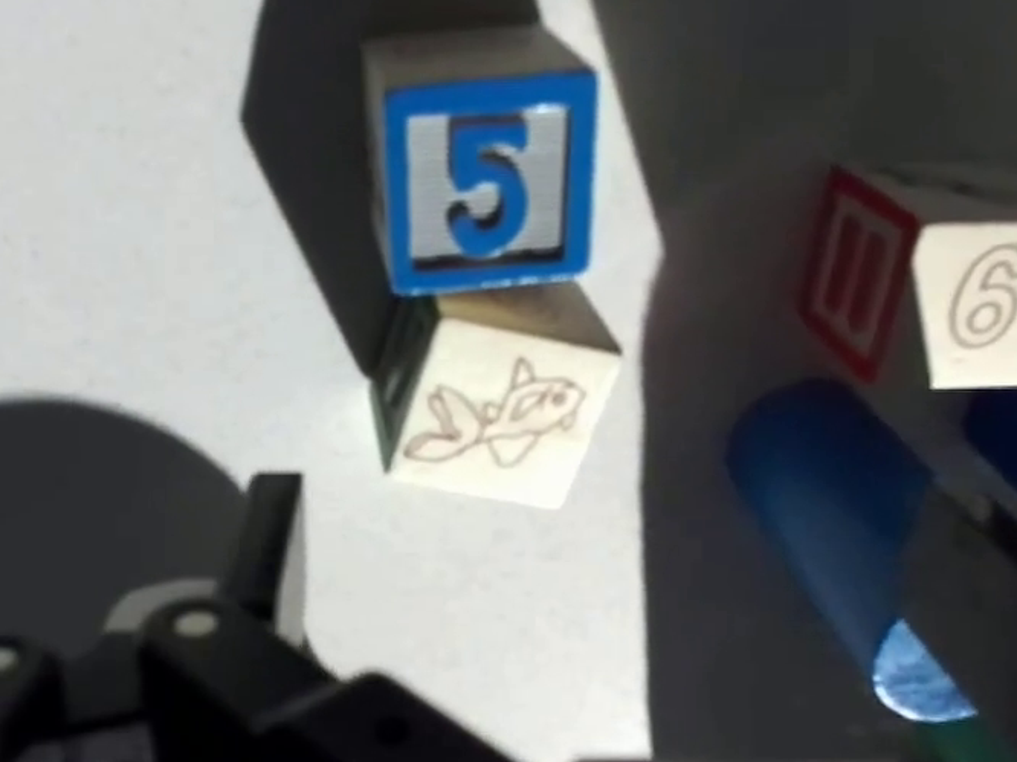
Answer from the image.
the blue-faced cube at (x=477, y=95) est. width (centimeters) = 3.0
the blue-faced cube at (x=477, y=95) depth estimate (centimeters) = 14.7
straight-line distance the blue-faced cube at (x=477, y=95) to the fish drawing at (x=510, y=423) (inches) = 2.0
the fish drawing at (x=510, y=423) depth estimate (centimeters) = 17.4
